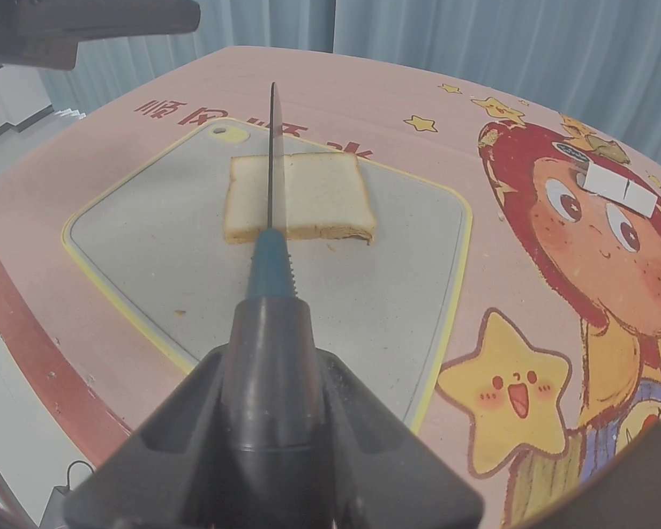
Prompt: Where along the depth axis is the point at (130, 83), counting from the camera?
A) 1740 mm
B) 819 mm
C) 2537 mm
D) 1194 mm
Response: D)

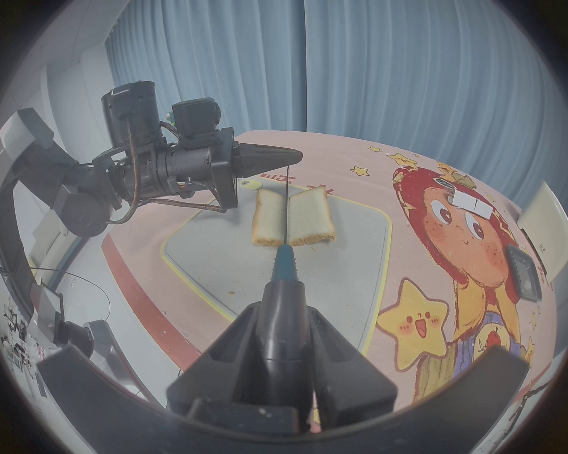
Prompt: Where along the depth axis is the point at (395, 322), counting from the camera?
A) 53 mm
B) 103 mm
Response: B)

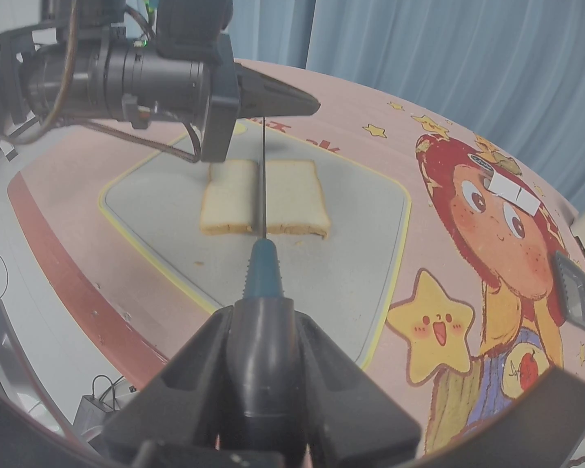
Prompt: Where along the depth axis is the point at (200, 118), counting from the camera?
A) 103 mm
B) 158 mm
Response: A)

